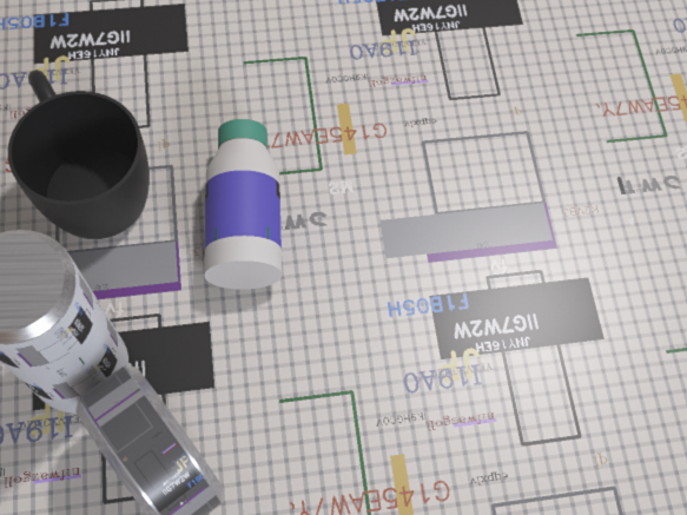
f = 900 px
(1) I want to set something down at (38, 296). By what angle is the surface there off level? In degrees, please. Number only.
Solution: 0
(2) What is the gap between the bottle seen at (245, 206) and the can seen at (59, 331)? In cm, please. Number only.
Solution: 5.6
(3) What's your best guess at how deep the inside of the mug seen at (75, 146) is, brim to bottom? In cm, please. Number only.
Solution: 5.4
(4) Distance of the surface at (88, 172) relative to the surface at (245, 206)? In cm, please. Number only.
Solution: 11.3
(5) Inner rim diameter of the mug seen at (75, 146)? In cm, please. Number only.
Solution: 6.8
